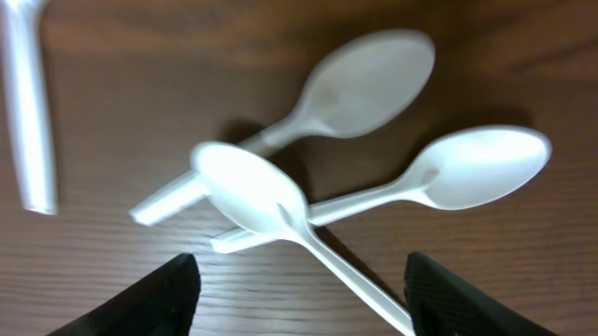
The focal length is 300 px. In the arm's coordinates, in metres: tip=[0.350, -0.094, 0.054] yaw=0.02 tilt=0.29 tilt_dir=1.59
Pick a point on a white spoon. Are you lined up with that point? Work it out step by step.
White spoon: pixel (256, 195)
Where the gripper would land: (296, 216)
Gap right in the image ≈ -0.021 m
Gap up in the image ≈ 0.011 m
Image right, in the arm's axes = (cos(yaw), sin(yaw)) = (cos(0.02), sin(0.02)) = (1.000, 0.020)
Image up, in the arm's axes = (-sin(yaw), cos(yaw)) = (-0.020, 1.000)
Move = gap right · image right + gap up · image up = -0.021 · (1.000, 0.020) + 0.011 · (-0.020, 1.000) = (-0.021, 0.011) m
New position = tip + move = (0.350, -0.094) + (-0.021, 0.011) = (0.329, -0.083) m
Distance to move = √((-0.021)² + 0.011²) = 0.024 m
Lined up (within 0.02 m)? 0.024 ≥ 0.02, so no
